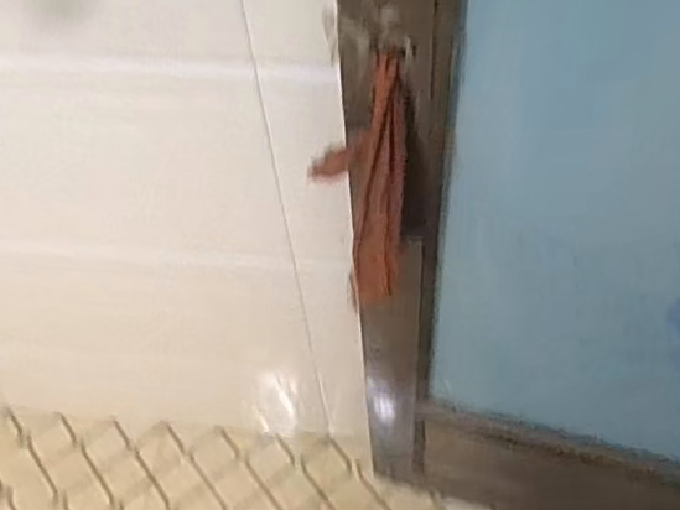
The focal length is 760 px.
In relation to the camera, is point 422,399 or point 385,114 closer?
point 385,114

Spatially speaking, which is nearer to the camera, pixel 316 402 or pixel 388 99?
pixel 388 99

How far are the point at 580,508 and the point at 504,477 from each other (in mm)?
122

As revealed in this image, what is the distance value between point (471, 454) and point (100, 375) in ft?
2.154

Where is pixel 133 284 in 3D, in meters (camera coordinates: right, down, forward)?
(-0.358, 0.050, 1.333)

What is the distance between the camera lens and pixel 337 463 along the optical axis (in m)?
1.267

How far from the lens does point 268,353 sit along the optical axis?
138.5 cm

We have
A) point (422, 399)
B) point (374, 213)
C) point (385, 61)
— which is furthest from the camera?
point (422, 399)

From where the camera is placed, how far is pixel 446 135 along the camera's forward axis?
0.576 m

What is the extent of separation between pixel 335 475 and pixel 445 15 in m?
0.938

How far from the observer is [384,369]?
917 mm

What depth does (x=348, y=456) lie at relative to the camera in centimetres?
126.7

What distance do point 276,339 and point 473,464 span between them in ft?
1.326

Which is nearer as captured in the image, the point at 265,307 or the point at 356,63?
the point at 356,63

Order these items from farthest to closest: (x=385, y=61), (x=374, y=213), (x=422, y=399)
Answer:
(x=422, y=399) → (x=374, y=213) → (x=385, y=61)

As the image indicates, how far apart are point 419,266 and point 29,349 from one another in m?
0.858

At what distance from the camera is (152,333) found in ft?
4.480

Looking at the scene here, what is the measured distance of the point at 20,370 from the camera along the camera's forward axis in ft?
4.287

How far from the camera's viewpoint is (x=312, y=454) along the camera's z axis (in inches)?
50.15

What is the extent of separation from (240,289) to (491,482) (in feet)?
1.760

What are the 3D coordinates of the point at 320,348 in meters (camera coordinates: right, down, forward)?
(-0.034, 0.161, 1.316)

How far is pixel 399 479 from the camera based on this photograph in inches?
49.18

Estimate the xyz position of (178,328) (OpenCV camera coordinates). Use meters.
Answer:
(-0.288, 0.132, 1.375)
